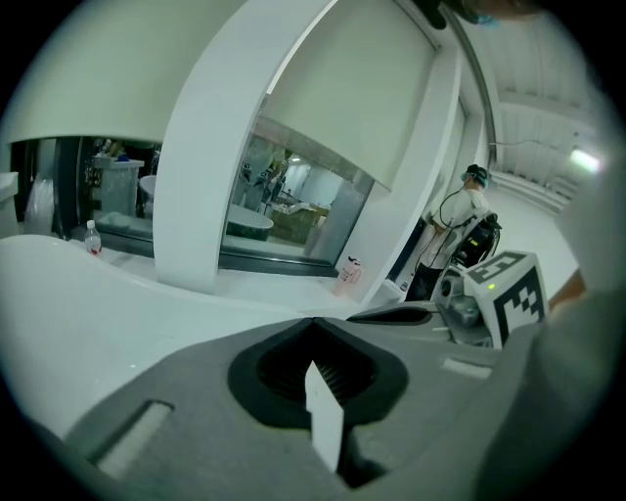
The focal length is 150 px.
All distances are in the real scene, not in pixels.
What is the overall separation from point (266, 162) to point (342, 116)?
41.7cm

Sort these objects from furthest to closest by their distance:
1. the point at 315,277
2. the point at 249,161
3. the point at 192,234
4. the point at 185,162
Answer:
the point at 315,277 > the point at 249,161 > the point at 192,234 > the point at 185,162

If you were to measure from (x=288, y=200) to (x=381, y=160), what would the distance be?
1.819ft

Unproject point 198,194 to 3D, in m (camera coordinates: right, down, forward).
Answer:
(-0.301, -0.147, 0.316)

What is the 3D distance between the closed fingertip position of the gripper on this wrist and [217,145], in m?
0.432

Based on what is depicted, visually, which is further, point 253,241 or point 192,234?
point 253,241

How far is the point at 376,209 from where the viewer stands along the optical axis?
2.749ft

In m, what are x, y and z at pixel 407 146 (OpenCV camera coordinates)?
(0.543, -0.603, 0.667)

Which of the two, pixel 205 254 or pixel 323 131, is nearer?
pixel 205 254

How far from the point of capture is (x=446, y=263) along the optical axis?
0.698 metres

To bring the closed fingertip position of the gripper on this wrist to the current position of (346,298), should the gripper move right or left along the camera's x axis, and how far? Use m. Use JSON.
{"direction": "right", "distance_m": 0.198}

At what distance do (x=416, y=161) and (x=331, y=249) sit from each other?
0.789 meters

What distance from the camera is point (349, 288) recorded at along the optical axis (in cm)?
86.6

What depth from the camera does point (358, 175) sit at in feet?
2.911

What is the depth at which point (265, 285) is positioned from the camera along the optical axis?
714mm

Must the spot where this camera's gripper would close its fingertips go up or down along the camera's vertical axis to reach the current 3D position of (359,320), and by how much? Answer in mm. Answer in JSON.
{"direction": "down", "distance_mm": 26}

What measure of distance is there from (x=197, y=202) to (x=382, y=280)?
93.6 centimetres

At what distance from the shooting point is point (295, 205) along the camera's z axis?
86.5cm

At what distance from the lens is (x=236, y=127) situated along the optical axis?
27.9cm

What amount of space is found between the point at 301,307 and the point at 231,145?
0.675 meters

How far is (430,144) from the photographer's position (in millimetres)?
561

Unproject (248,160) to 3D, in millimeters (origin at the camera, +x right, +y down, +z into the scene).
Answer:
(-312, -434, 621)

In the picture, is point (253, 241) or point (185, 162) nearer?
point (185, 162)

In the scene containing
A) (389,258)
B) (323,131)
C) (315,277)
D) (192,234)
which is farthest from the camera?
(315,277)

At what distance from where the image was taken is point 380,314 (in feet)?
0.523

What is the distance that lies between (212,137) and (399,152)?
876 mm

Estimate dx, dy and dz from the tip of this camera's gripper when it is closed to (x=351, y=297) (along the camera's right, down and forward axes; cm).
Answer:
(23.6, 25.2, 79.7)
